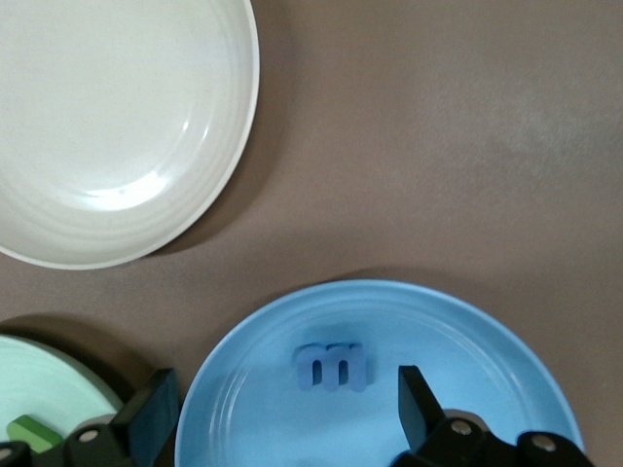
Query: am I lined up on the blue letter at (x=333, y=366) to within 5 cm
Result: yes
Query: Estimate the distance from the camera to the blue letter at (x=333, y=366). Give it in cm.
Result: 19.8
